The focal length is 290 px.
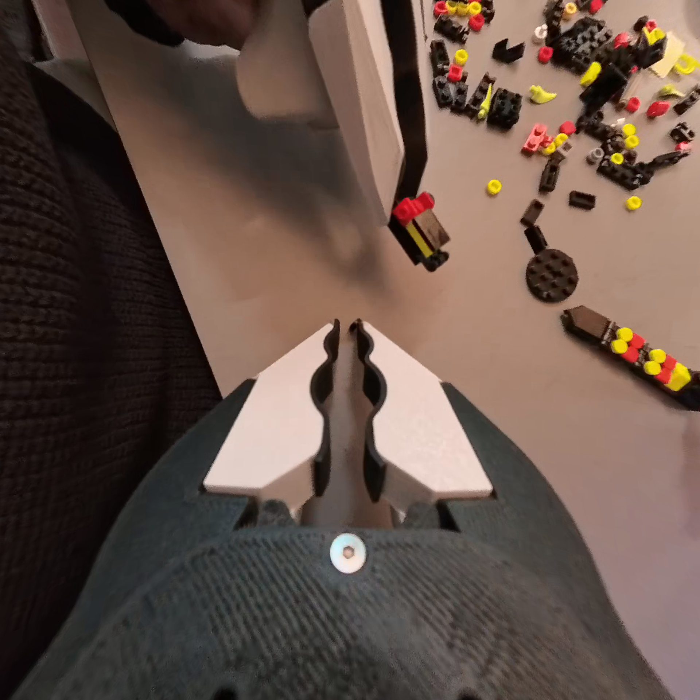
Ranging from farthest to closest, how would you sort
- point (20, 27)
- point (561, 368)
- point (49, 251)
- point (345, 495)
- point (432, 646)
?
point (20, 27)
point (561, 368)
point (345, 495)
point (49, 251)
point (432, 646)

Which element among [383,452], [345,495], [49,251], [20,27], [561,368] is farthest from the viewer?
[20,27]

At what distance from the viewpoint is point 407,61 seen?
0.111m

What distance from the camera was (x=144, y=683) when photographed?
3.7 centimetres

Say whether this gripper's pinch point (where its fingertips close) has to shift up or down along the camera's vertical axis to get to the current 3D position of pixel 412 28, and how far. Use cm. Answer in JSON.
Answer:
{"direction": "up", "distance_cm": 10.4}

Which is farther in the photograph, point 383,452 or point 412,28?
point 412,28

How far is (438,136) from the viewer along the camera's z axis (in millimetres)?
179

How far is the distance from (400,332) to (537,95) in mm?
176

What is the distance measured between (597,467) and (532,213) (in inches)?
6.15

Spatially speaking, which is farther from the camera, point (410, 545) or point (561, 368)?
point (561, 368)

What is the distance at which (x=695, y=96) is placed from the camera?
19.7cm

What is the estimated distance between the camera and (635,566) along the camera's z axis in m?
0.169

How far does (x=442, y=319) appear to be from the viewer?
16.9 cm

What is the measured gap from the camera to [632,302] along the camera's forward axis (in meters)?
0.184

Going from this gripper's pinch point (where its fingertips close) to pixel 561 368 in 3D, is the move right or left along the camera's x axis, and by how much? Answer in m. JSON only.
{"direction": "right", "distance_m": 0.126}

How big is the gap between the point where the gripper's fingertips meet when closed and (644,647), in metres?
0.246

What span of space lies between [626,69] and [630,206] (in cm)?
8.9

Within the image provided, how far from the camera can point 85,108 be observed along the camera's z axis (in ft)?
0.551

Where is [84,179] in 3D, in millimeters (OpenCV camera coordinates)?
(-128, -82, 141)

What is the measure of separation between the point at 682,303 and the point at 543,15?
21.0cm

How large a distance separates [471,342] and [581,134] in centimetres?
16.0

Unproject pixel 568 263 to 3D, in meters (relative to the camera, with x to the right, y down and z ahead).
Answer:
(0.131, -0.052, 0.177)

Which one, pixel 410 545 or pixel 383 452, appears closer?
pixel 410 545

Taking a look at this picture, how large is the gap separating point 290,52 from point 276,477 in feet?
0.433

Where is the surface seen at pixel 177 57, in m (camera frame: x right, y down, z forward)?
(-0.096, -0.162, 0.163)

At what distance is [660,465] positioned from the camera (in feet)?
0.579

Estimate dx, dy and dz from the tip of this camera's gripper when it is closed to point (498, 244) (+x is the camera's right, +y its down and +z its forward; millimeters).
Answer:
(89, -49, 25)
